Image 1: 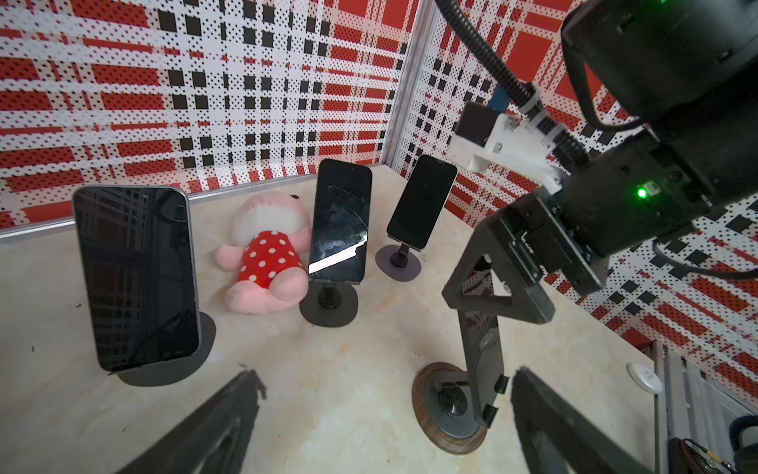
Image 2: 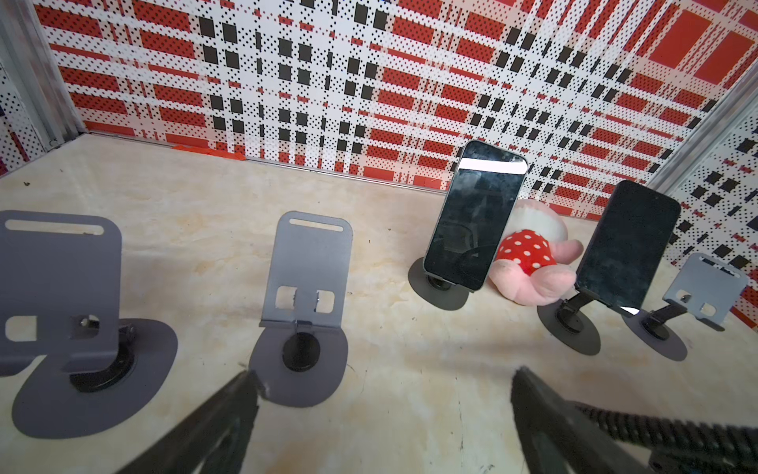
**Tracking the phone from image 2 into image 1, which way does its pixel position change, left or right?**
left

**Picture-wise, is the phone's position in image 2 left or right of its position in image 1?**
right

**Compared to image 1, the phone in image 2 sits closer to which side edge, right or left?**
right

